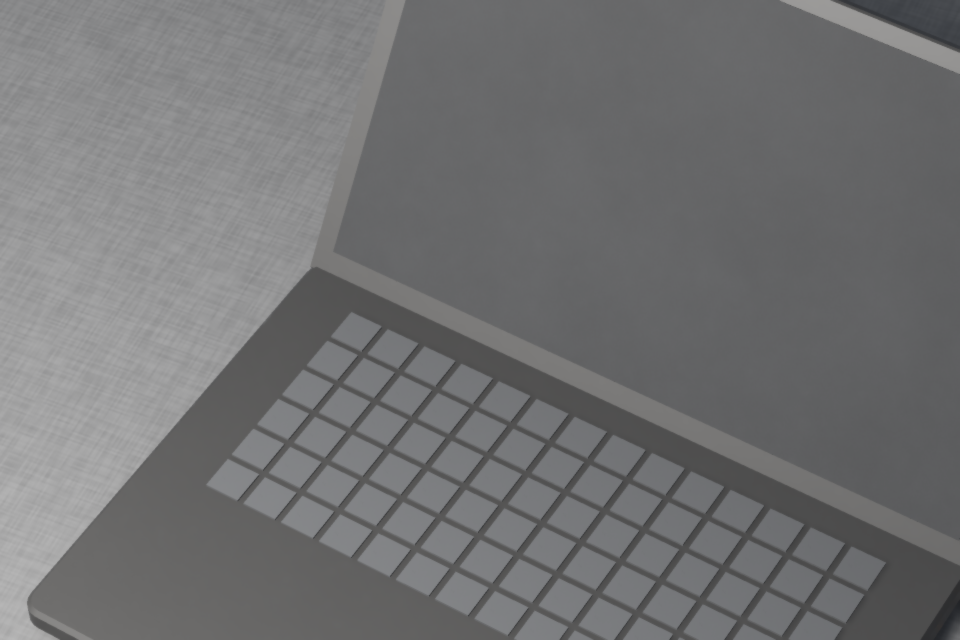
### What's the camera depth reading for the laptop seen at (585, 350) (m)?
1.47

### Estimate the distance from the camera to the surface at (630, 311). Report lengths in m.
1.46

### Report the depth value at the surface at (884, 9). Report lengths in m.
1.64

